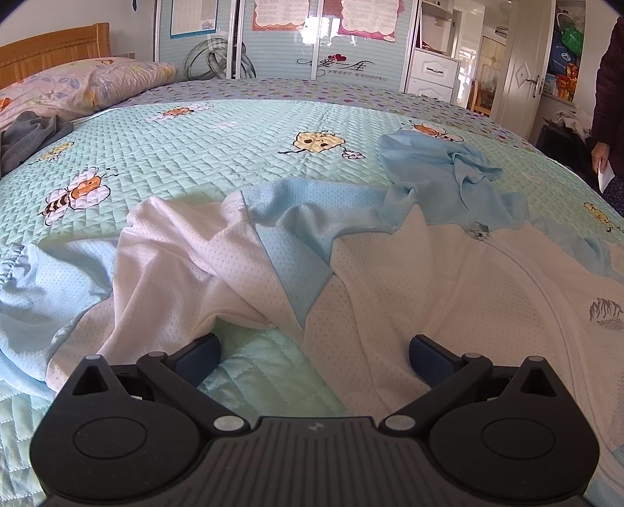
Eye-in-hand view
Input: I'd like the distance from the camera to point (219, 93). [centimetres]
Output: 79.5 centimetres
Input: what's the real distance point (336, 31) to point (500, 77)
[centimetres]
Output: 186.4 centimetres
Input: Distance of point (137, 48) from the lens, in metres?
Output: 1.458 metres
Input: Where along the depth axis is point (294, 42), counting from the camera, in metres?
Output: 1.716 metres
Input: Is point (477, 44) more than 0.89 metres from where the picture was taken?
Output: yes
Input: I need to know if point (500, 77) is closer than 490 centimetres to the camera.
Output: yes
